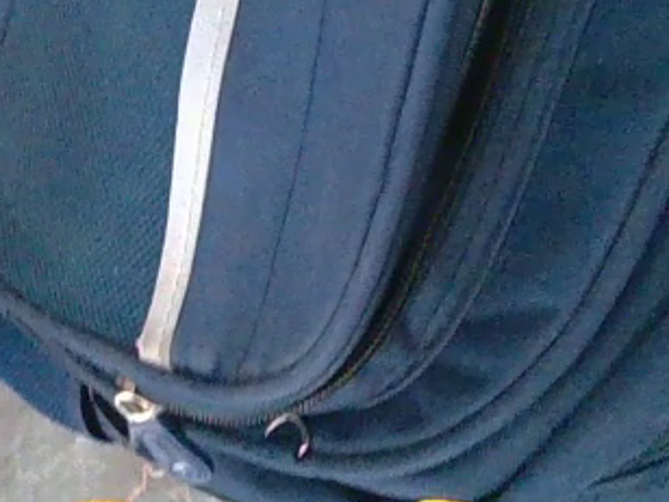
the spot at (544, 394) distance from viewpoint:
18.5 centimeters.
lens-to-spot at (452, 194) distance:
16.4 centimeters.
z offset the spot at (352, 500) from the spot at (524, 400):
3.5 centimeters.
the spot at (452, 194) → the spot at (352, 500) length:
9.4 centimeters.
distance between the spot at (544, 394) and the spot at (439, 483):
3.3 centimeters.
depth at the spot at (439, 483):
19.8 centimeters.
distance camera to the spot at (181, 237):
18.1 centimeters.
